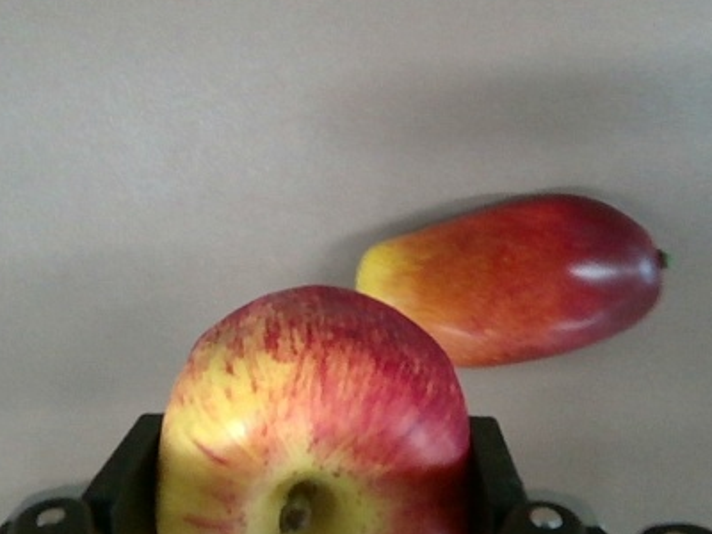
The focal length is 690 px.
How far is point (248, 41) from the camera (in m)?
0.30
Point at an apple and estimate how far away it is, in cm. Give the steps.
Position in the image: (315, 428)
Edges: (159, 456), (467, 456)
Span in pixels = 467 - 159 = 308 px
Physical span ~ 6.1 cm
Distance from the camera = focal length * physical span / span in pixels = 690 * 6.1 / 308 = 13.7 cm
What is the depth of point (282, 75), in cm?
30.6
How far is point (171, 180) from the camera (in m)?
0.31
